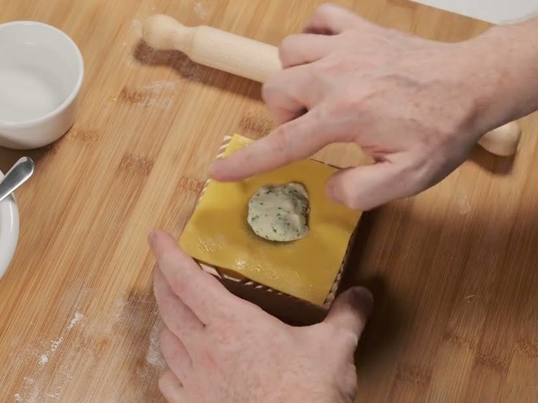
How long is it, the wooden rolling pin in cm? Answer: 27.9 centimetres.
how wide the ball of ricotta filling is in cm? Answer: 4.1 centimetres.
